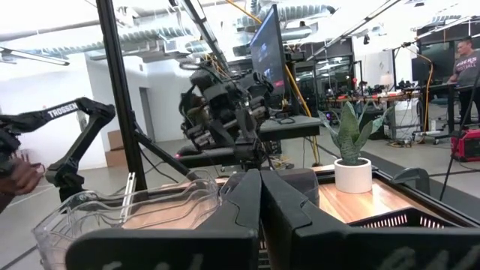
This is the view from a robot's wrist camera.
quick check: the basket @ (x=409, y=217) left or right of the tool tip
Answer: right
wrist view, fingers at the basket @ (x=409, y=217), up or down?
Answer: down
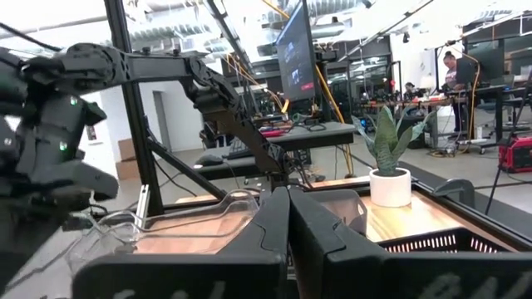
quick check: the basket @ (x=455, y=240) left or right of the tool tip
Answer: right
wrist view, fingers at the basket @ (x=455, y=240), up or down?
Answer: down
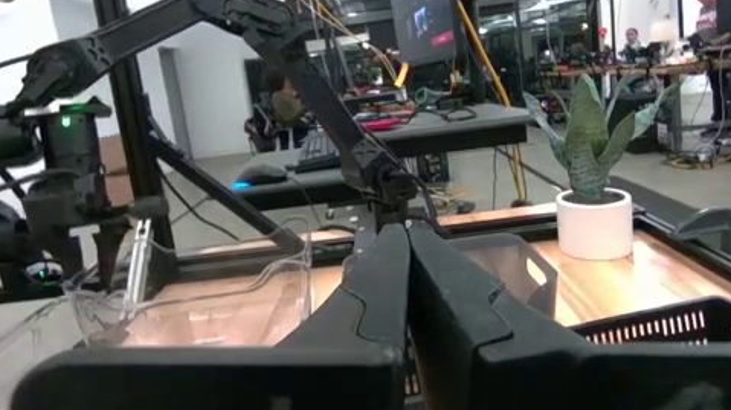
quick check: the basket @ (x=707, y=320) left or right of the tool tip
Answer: right
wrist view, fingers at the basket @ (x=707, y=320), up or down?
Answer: down
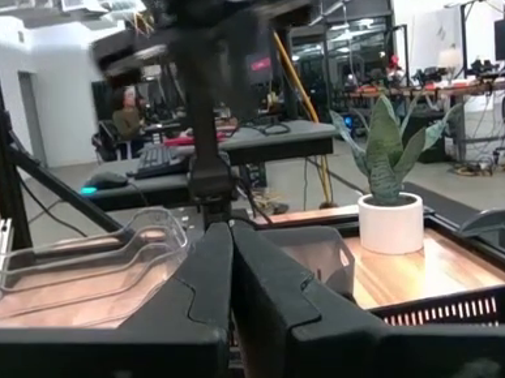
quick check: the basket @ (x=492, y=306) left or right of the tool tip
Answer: right
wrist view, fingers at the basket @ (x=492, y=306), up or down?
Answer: down
